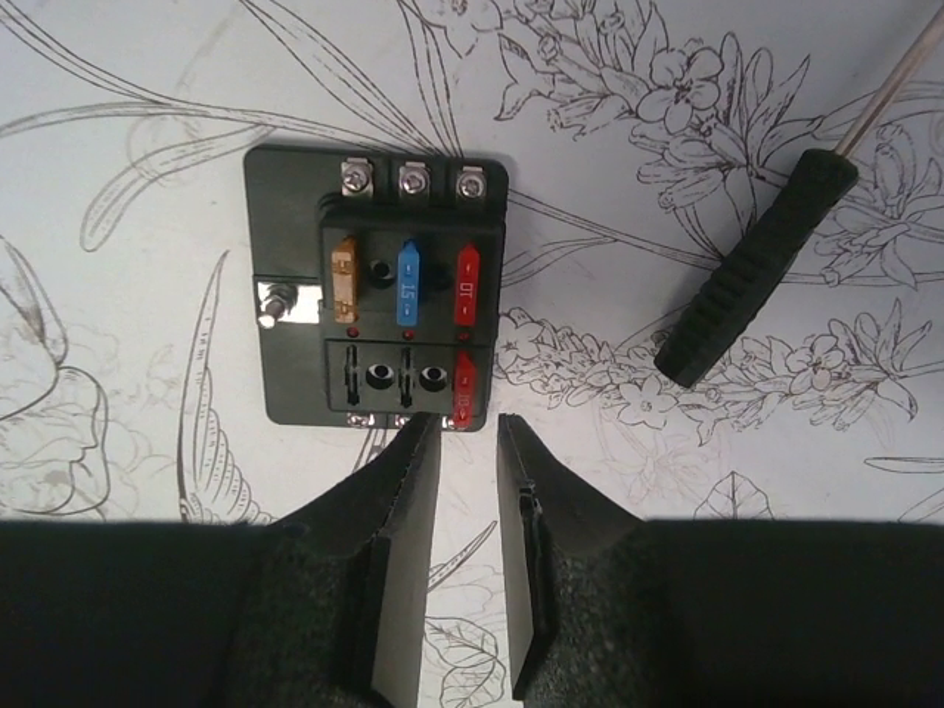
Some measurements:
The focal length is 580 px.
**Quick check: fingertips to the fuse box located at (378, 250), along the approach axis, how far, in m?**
0.033 m

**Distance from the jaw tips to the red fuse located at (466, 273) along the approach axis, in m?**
0.028 m

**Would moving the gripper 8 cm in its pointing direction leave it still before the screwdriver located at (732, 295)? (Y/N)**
N

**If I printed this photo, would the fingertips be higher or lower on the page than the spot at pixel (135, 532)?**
Higher

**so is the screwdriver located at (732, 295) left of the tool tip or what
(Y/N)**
N

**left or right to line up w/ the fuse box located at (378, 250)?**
Left

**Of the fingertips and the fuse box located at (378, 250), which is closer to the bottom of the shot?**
The fingertips

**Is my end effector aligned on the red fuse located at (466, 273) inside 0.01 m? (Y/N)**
N

